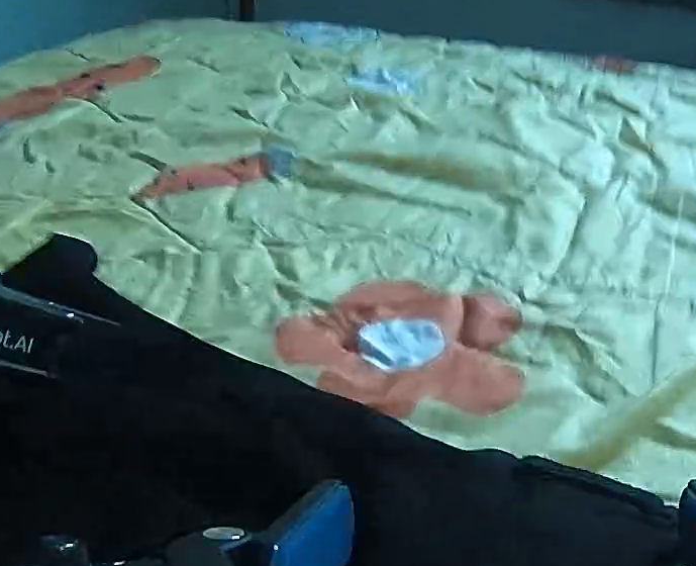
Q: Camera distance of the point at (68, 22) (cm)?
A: 119.5
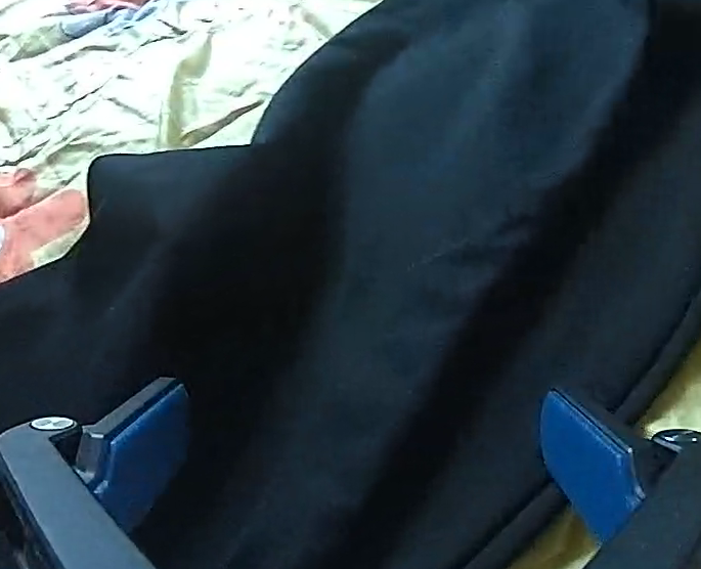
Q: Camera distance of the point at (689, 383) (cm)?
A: 15.7
